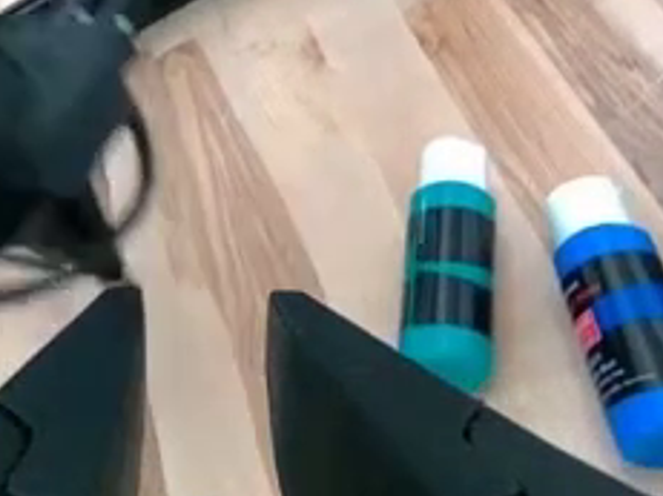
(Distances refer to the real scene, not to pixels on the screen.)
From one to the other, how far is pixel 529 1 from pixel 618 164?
0.104m

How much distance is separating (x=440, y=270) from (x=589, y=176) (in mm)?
65

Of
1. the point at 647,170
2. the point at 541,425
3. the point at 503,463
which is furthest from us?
the point at 647,170

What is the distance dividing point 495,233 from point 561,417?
7.3 cm

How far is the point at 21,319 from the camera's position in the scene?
0.471m

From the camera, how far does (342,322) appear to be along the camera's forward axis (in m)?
0.099

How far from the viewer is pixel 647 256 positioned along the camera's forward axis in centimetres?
34.8

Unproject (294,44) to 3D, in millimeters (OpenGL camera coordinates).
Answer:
(-21, 110, -505)

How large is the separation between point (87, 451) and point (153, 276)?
39.4 centimetres

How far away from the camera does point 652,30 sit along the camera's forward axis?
0.430 m

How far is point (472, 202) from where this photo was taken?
1.252 ft

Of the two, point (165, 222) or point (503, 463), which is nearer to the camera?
point (503, 463)

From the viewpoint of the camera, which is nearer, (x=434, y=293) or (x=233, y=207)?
(x=434, y=293)

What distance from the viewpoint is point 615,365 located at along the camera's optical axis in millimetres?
328

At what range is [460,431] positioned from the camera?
76 millimetres

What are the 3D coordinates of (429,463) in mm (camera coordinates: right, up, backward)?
(6, -15, -71)

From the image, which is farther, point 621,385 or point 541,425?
point 541,425

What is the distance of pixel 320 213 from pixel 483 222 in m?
0.087

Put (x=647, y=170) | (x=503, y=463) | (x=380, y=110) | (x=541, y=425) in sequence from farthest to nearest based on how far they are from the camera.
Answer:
1. (x=380, y=110)
2. (x=647, y=170)
3. (x=541, y=425)
4. (x=503, y=463)

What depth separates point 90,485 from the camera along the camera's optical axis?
0.204ft

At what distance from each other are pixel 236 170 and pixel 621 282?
19.9cm

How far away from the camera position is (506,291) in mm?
388

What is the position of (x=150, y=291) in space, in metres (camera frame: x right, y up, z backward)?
(-0.088, -0.021, -0.451)
